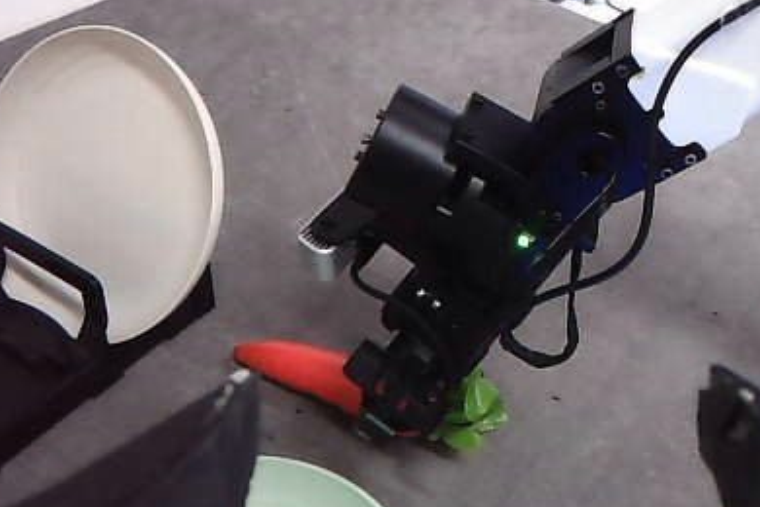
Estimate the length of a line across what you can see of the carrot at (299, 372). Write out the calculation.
True size ≈ 2.9 cm
Edge pixels: (293, 389), (311, 346)
Size in the image = √((311 - 293)² + (389 - 346)²) = 47 px
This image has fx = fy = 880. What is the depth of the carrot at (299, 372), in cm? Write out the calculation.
Depth = focal length × true size / size in the image = 880 × 2.9 / 47 = 54.3 cm
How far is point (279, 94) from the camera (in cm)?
85.1
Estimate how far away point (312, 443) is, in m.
0.544
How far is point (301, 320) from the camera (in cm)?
62.3
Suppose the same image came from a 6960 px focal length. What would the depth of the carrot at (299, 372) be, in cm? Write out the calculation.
Depth = focal length × true size / size in the image = 6960 × 2.9 / 47 = 429.4 cm
